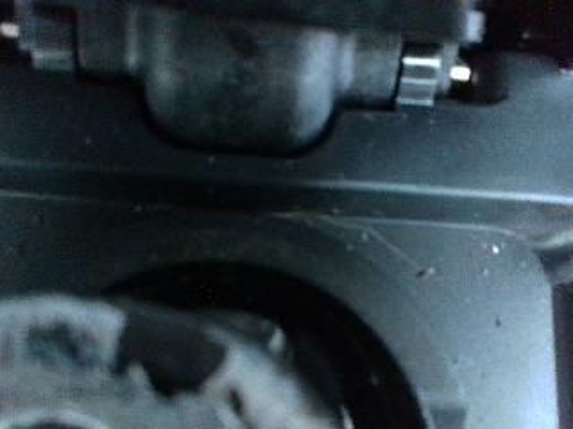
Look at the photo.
distance from camera to the surface at (398, 328)? In centimeters, please. Approximately 6.3 cm.
distance from camera to the surface at (555, 276)? In centimeters, please. Approximately 7.4 cm.
distance from camera to the surface at (333, 220)? In centimeters, please. Approximately 7.3 cm.
distance from camera to the surface at (360, 383)? In centimeters, please. Approximately 7.1 cm.
distance from camera to the surface at (319, 302)? In centimeters, please. Approximately 6.6 cm.
